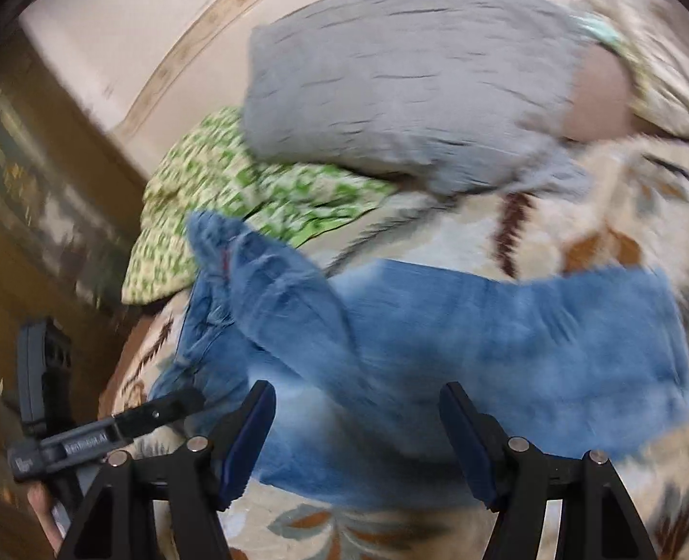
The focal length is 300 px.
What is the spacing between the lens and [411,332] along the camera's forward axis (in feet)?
0.761

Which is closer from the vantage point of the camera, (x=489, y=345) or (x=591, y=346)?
(x=591, y=346)

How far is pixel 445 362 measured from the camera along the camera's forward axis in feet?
0.659

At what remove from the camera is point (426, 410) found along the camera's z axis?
0.177m

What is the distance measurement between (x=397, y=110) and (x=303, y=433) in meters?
0.362

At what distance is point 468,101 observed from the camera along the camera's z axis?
269 mm

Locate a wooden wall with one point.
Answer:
(22, 206)

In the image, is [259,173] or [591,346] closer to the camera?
[591,346]

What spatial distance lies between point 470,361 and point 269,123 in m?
0.476

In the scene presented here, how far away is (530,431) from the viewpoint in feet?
0.430

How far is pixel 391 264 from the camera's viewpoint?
27.6cm

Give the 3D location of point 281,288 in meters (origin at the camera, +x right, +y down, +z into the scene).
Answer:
(-0.056, 0.007, 0.260)

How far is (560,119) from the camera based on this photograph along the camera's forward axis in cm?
26.7

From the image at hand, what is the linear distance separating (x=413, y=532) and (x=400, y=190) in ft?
1.388

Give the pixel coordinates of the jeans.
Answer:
[494,342]

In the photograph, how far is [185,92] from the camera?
29.72 inches

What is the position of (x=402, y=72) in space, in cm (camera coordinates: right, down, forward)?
(6.9, -26.4, 30.2)

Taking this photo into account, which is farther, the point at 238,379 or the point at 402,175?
the point at 402,175

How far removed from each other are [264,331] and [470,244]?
22.7cm
